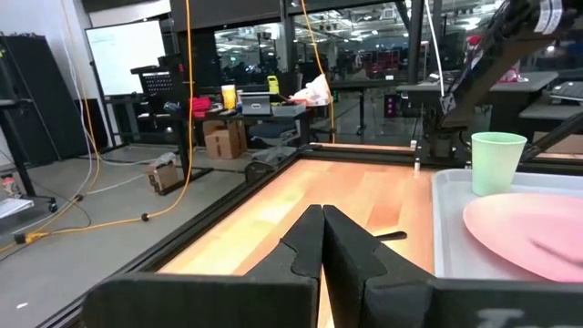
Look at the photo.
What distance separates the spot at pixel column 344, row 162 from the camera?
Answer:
Approx. 77.6cm
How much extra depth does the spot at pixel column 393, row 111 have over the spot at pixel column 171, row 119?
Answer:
Approx. 105.1cm
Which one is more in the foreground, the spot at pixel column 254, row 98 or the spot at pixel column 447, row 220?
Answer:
The spot at pixel column 447, row 220
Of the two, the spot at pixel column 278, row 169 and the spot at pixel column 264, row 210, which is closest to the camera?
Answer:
The spot at pixel column 264, row 210
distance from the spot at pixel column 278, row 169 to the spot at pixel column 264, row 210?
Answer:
Approx. 17.9cm
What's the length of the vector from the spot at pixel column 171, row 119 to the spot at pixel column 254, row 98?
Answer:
Approx. 77.2cm
